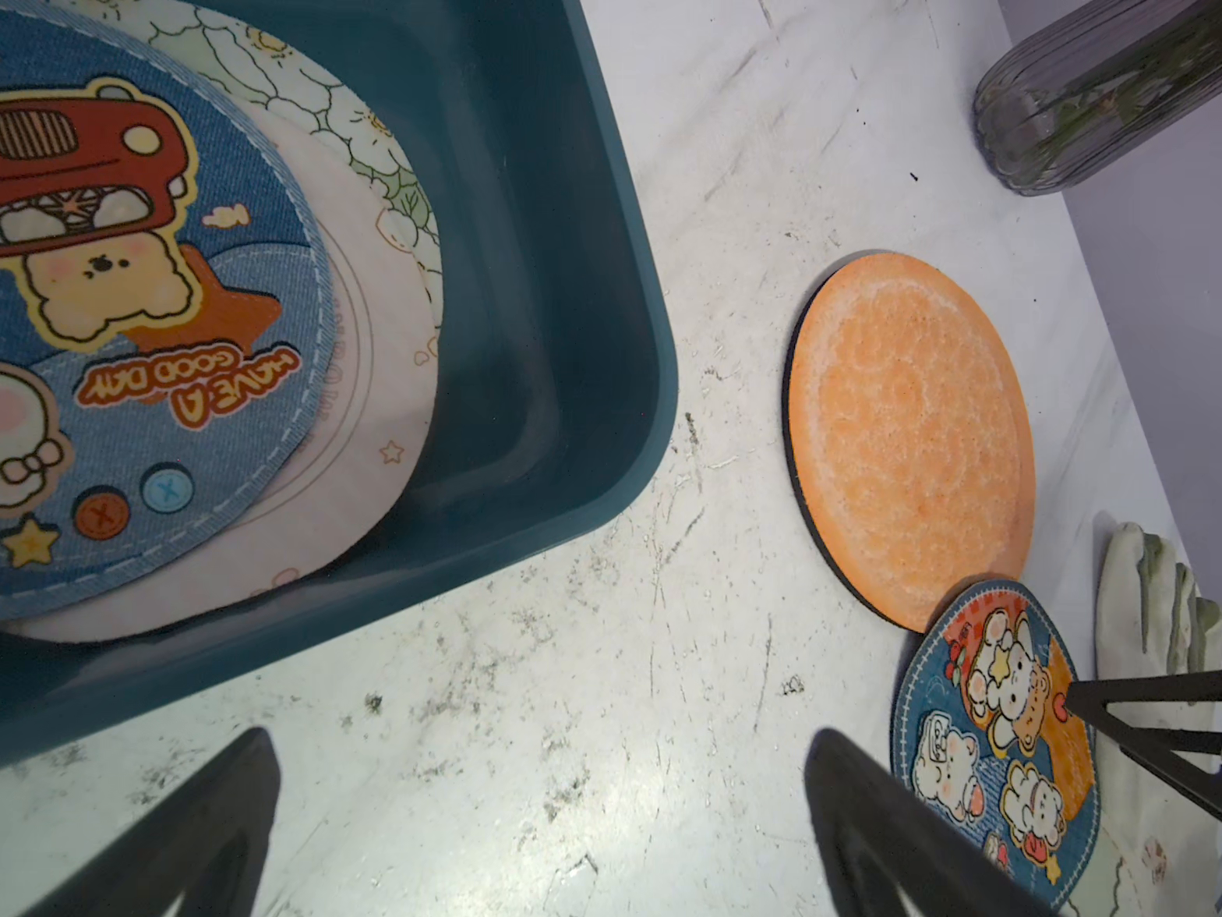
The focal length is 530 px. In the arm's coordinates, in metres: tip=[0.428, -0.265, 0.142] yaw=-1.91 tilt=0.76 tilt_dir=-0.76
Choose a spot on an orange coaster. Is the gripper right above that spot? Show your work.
Orange coaster: pixel (906, 417)
Where the gripper would land: (443, 664)
Error right in the picture ≈ 0.267 m
Error up in the picture ≈ 0.118 m
Picture right, in the arm's axes = (cos(yaw), sin(yaw)) = (cos(-1.91), sin(-1.91)) = (-0.333, -0.943)
Picture up, in the arm's axes = (-sin(yaw), cos(yaw)) = (0.943, -0.333)
Move = error right × picture right + error up × picture up = 0.267 × (-0.333, -0.943) + 0.118 × (0.943, -0.333) = (0.022, -0.291) m
New position = tip + move = (0.428, -0.265) + (0.022, -0.291) = (0.450, -0.556) m
Distance to move = √(0.022² + (-0.291)²) = 0.292 m
Lined up (within 0.02 m)? 0.292 ≥ 0.02, so no
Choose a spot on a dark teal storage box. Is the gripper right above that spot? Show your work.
Dark teal storage box: pixel (480, 79)
Where the gripper would land: (443, 664)
Error right in the picture ≈ 0.003 m
Error up in the picture ≈ 0.227 m
Picture right, in the arm's axes = (cos(yaw), sin(yaw)) = (cos(-1.91), sin(-1.91)) = (-0.333, -0.943)
Picture up, in the arm's axes = (-sin(yaw), cos(yaw)) = (0.943, -0.333)
Move = error right × picture right + error up × picture up = 0.003 × (-0.333, -0.943) + 0.227 × (0.943, -0.333) = (0.213, -0.078) m
New position = tip + move = (0.428, -0.265) + (0.213, -0.078) = (0.641, -0.343) m
Distance to move = √(0.213² + (-0.078)²) = 0.227 m
Lined up (within 0.02 m)? 0.227 ≥ 0.02, so no
